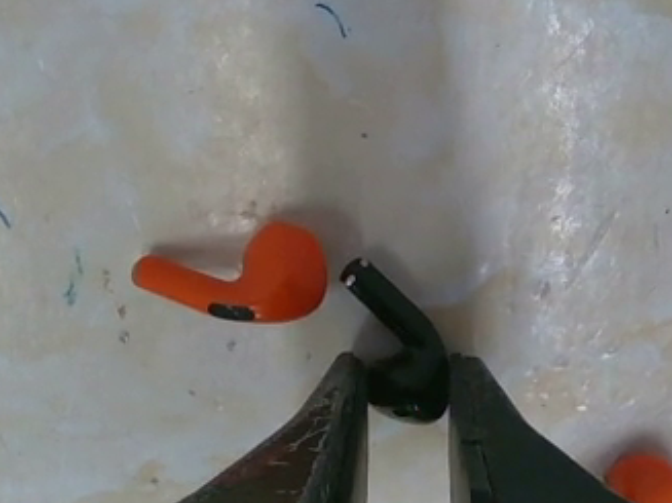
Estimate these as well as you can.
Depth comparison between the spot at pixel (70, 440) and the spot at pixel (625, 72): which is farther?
the spot at pixel (70, 440)
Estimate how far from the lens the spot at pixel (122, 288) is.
approx. 147mm
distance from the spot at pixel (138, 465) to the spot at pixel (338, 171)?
approx. 73mm
